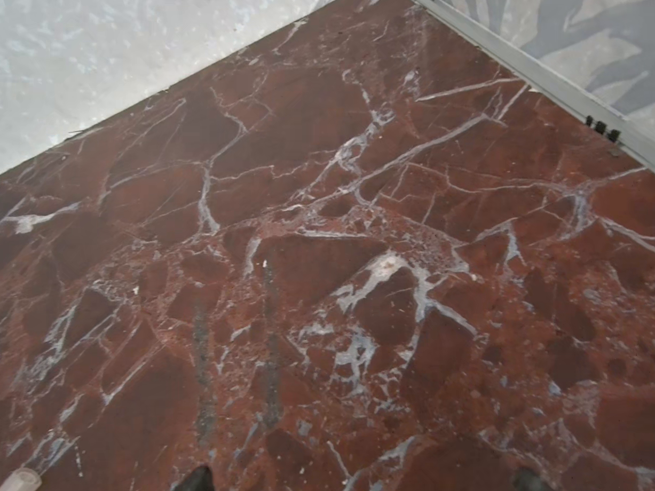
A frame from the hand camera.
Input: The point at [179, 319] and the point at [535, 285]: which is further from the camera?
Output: the point at [179, 319]
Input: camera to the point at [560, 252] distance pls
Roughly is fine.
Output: 0.20 m
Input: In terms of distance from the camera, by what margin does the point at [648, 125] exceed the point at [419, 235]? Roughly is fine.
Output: 0.04 m
